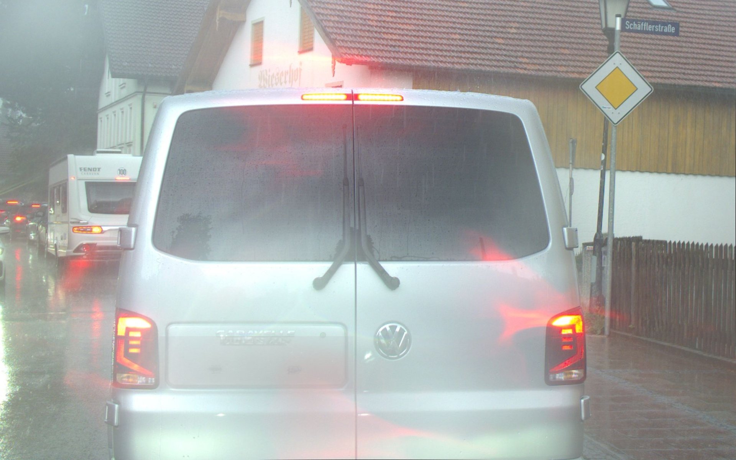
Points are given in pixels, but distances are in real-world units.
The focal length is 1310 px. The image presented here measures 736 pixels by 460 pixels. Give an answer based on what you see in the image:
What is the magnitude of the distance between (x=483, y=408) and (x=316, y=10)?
31.1 meters

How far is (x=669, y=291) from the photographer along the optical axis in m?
13.3

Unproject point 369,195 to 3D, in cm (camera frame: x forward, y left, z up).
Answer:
(471, -1, 11)

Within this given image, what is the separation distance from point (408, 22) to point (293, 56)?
495 cm

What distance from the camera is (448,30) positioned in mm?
32657

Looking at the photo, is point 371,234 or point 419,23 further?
point 419,23

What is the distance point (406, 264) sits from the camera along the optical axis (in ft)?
15.5

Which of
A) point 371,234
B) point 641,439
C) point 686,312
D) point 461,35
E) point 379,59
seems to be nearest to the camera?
point 371,234

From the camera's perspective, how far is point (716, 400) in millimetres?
9755

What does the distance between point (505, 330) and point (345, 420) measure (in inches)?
26.0

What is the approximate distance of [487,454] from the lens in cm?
470

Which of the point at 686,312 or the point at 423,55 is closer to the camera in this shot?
the point at 686,312

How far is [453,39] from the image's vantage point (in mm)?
32135

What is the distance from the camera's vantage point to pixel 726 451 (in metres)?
7.78

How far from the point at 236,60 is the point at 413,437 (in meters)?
36.8

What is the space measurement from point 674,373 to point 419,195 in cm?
711

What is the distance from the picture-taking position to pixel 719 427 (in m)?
8.48

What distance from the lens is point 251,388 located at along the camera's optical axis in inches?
184

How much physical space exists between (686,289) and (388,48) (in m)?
18.9

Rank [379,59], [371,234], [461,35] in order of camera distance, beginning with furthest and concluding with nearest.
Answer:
[461,35]
[379,59]
[371,234]

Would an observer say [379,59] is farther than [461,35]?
No

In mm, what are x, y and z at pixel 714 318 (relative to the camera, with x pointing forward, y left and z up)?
(12086, -3210, -855)

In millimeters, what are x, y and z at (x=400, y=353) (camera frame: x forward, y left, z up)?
(4690, -122, -453)
